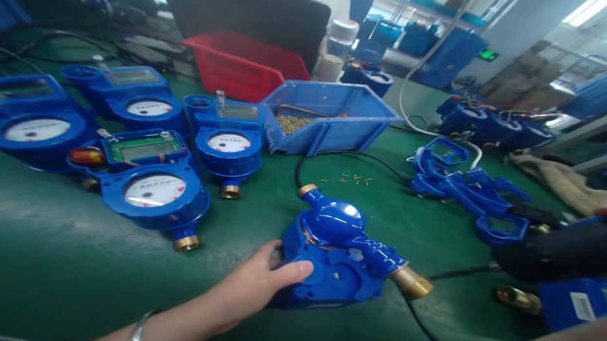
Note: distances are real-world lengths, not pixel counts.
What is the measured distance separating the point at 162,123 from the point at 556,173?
0.96m

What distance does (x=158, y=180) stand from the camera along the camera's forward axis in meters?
0.23

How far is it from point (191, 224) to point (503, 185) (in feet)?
2.21

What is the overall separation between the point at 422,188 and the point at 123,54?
79.7cm

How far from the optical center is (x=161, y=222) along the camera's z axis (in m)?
0.23

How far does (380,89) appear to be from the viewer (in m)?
0.62

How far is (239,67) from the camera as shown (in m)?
0.45

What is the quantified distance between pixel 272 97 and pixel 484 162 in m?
0.69

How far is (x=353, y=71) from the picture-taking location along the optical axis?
2.072 ft

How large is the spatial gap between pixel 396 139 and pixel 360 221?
0.46 m

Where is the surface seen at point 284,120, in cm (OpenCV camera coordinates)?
(-4.2, -14.4, 47.0)

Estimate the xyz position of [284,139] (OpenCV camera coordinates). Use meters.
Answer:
(-0.033, -0.071, 0.369)

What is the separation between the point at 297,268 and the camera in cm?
16.8

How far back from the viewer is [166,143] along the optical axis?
0.816 feet

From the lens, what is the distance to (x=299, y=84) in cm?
42.8

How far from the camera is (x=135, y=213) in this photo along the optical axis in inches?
7.39

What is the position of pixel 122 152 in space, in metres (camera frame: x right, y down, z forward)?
(-0.197, -0.024, 0.227)
